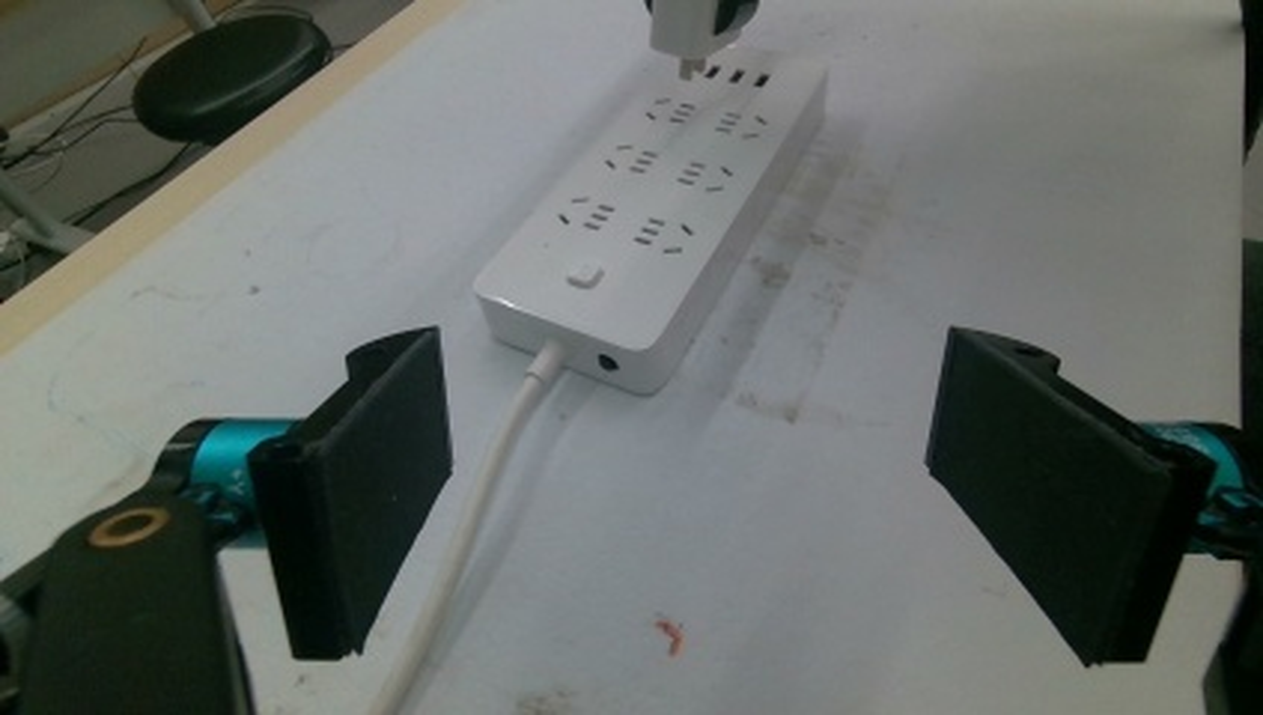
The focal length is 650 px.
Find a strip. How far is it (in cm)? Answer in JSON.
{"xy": [665, 210], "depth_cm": 28.5}
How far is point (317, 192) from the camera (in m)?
0.38
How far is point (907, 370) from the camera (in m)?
0.25
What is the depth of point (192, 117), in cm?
96.9
